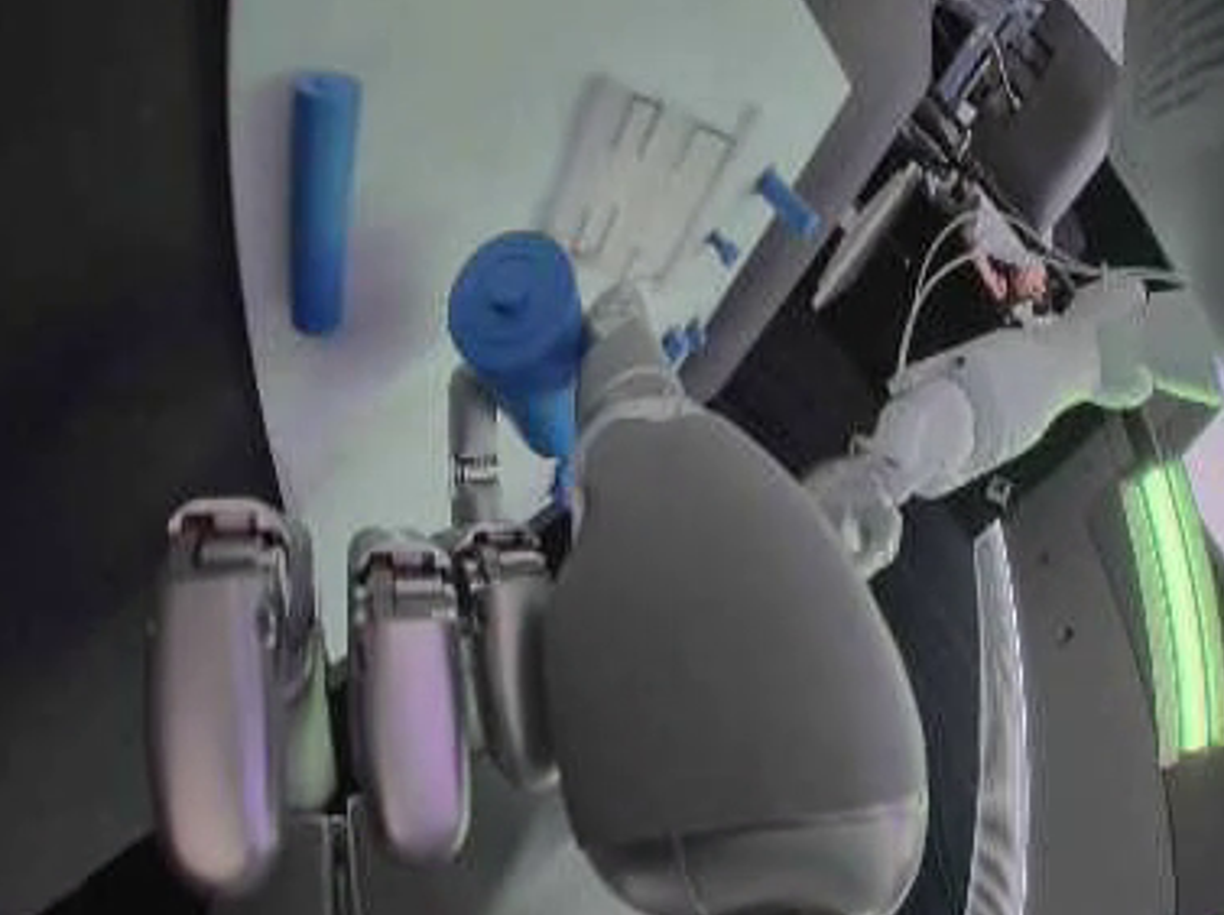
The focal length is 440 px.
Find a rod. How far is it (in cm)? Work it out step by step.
Position in the image: (319, 196)
Opposite edges: (308, 332), (328, 73)
Size in pixels = sqrt((328 - 308)**2 + (332 - 73)**2) = 260 px
Physical size ~ 4.7 cm
Depth = focal length * physical size / size in pixels = 440 * 4.7 / 260 = 8.0 cm
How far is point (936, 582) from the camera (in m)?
1.801
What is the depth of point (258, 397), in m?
0.115
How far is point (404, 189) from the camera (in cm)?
10.3
